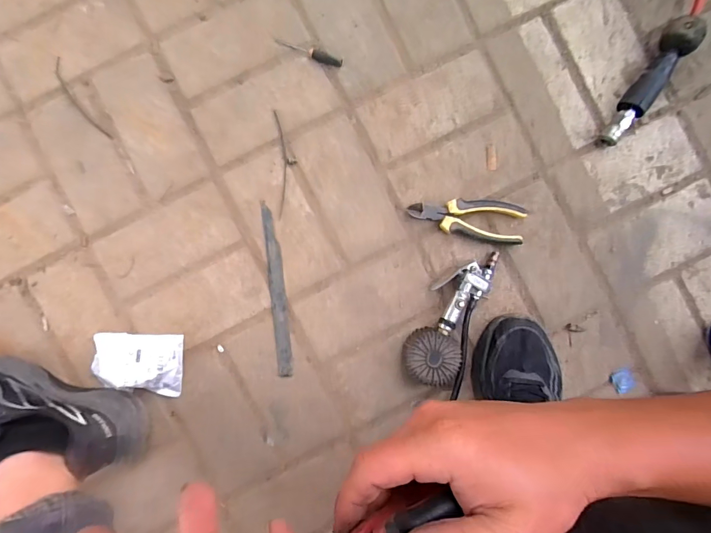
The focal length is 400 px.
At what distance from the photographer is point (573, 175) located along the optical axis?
1.776 ft

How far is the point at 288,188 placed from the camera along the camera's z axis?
0.534 m

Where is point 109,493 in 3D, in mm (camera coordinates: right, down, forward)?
(-320, 295, 504)

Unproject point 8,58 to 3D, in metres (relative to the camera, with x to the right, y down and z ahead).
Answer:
(-0.467, -0.279, 0.521)

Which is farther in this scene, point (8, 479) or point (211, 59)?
point (211, 59)

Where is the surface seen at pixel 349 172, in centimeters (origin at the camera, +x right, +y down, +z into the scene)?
(-0.9, -12.7, 54.0)

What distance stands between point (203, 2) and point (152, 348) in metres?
0.462

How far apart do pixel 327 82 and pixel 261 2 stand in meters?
0.136

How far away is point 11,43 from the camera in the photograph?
1.713 ft

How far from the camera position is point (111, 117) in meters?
0.524

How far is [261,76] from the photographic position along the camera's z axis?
532 millimetres

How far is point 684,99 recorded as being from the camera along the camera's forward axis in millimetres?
547

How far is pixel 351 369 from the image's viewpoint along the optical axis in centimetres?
53.7

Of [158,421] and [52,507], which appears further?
[158,421]

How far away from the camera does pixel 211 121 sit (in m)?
0.530

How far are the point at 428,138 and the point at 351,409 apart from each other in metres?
0.382

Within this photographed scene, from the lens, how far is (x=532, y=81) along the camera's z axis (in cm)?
54.5

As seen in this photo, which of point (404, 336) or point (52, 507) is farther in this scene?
point (404, 336)

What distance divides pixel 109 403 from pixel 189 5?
1.741 ft

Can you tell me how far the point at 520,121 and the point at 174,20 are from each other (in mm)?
483

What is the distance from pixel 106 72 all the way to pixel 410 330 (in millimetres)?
536
